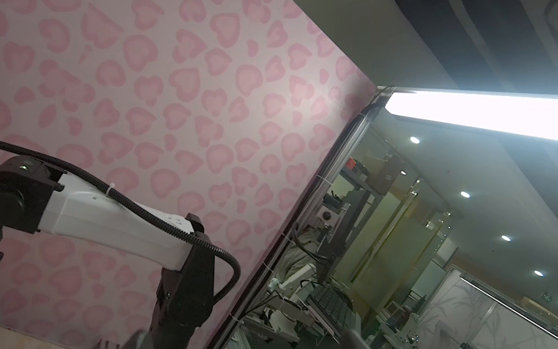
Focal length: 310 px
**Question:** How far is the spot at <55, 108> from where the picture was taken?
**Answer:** 59 cm.

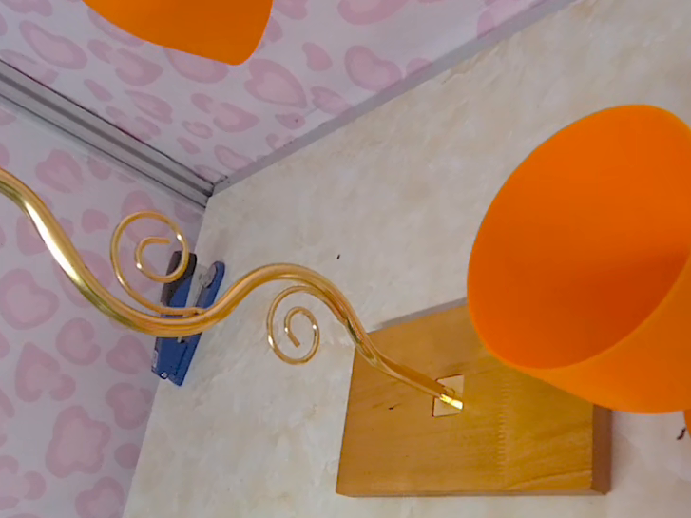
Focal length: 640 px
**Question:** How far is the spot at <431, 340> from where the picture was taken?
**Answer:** 44 cm.

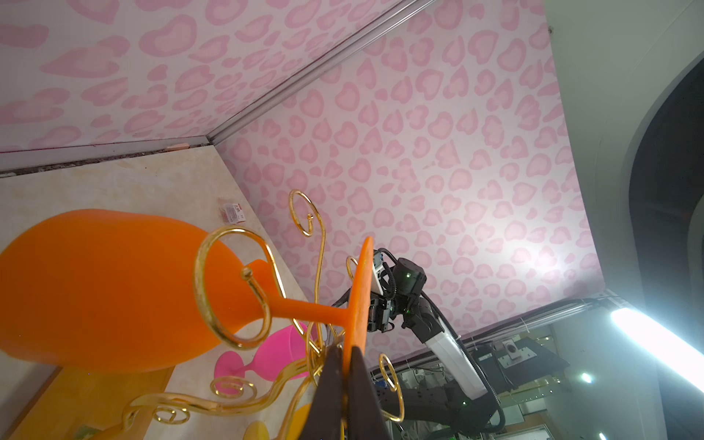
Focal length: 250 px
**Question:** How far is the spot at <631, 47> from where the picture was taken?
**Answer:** 148 cm.

